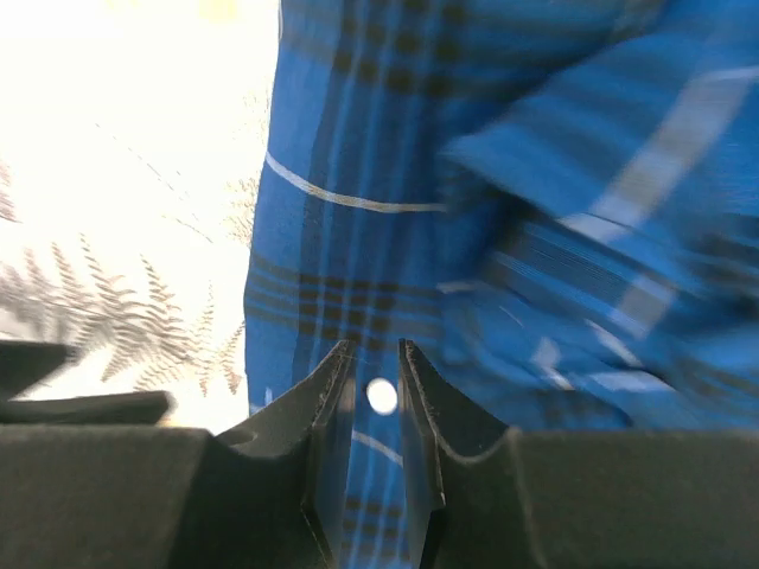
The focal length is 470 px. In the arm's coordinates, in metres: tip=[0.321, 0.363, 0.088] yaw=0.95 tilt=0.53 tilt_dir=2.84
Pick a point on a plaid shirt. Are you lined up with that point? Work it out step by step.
Plaid shirt: at (510, 184)
Going straight down, the gripper lands at: (394, 304)
Offset right in the picture ≈ 0.038 m
Offset up in the picture ≈ 0.050 m
Picture right, in the arm's axes = (cos(yaw), sin(yaw)) = (cos(0.95), sin(0.95)) = (0.582, 0.813)
Picture up, in the arm's axes = (-sin(yaw), cos(yaw)) = (-0.813, 0.582)
Move = offset right × picture right + offset up × picture up = 0.038 × (0.582, 0.813) + 0.050 × (-0.813, 0.582) = (-0.019, 0.060) m
Goal = tip + move = (0.321, 0.363) + (-0.019, 0.060) = (0.302, 0.423) m
Distance to move = √((-0.019)² + 0.060²) = 0.063 m
Lined up (within 0.02 m)? 0.063 ≥ 0.02, so no
